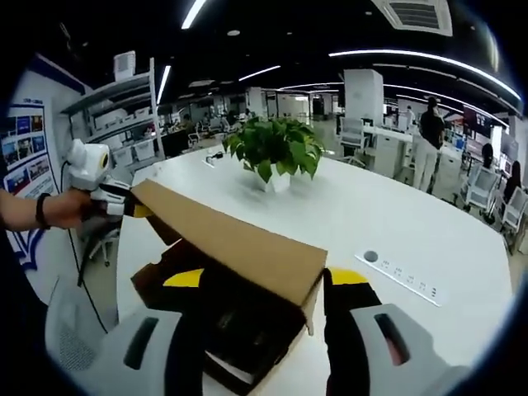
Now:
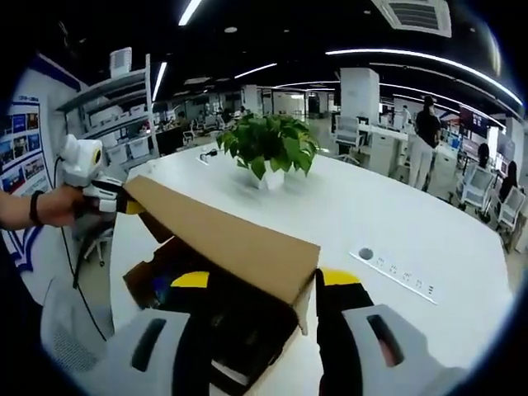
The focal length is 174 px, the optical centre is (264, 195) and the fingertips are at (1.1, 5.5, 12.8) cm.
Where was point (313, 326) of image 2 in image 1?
[319, 326]
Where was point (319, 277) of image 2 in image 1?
[327, 277]
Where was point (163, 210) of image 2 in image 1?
[171, 214]
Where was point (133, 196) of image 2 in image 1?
[141, 200]
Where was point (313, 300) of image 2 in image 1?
[321, 301]
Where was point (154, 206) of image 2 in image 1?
[162, 210]
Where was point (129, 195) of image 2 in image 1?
[137, 199]
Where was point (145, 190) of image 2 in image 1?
[153, 194]
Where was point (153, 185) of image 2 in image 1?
[160, 189]
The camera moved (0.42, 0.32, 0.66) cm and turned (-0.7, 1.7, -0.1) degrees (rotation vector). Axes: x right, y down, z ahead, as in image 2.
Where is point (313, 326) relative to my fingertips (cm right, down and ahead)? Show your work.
Match in image 1: (319, 326)
Lens distortion: too large to triangulate
Depth by eye ~ 23.3 cm
Right of the camera ~ 8.5 cm
Down from the camera ~ 23.0 cm
From the fingertips = (right, down, depth) - fingertips = (8.5, 23.0, 23.3) - (1.1, 5.5, 12.8) = (7.4, 17.5, 10.5) cm
Between the fingers? no
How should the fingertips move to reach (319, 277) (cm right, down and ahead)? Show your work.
Match in image 1: (327, 277)
Lens distortion: too large to triangulate
Depth by eye ~ 9.6 cm
Right of the camera ~ 3.4 cm
Down from the camera ~ 5.1 cm
From the fingertips = (right, down, depth) - fingertips = (3.4, 5.1, 9.6) - (1.1, 5.5, 12.8) = (2.3, -0.4, -3.2) cm
Between the fingers? maybe
